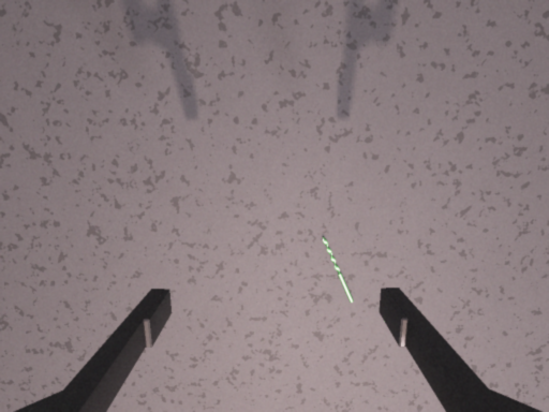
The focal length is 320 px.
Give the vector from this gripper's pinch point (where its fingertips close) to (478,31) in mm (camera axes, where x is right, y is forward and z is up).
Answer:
(137, 85, 155)

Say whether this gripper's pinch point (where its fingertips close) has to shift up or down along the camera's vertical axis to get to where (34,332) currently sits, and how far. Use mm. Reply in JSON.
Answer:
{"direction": "down", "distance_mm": 67}

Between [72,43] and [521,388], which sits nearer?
[72,43]

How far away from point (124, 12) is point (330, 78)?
0.474 feet

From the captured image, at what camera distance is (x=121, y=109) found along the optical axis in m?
0.227

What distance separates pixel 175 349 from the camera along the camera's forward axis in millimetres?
270

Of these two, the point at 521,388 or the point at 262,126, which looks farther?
the point at 521,388

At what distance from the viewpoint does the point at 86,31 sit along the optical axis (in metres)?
0.215

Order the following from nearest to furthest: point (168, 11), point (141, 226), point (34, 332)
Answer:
point (168, 11) < point (141, 226) < point (34, 332)

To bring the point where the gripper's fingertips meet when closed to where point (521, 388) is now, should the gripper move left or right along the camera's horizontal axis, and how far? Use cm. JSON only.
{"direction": "right", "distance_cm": 21.4}

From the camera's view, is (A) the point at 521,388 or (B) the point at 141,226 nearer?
(B) the point at 141,226

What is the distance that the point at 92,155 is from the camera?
0.234 m

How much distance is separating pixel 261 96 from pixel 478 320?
249 mm

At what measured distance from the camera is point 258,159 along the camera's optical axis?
0.234 metres

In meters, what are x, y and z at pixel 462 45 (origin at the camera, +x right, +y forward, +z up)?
(0.127, 0.217, 0.109)

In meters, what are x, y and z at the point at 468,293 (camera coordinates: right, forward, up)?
(0.156, 0.258, -0.070)

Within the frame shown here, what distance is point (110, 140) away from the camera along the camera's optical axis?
232 mm

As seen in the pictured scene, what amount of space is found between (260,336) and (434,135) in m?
0.207

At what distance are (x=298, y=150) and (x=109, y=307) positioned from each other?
19.7cm

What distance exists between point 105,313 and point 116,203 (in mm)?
95

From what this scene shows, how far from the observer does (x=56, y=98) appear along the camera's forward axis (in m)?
0.225

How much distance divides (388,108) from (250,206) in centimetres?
12.2

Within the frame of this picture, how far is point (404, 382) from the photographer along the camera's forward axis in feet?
0.910

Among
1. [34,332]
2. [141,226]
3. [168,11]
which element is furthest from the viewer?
[34,332]

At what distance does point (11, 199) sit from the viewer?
24.1 cm

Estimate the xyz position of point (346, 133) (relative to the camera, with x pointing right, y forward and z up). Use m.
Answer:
(0.052, 0.230, 0.052)

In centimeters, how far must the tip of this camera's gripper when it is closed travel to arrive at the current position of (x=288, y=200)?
12.0
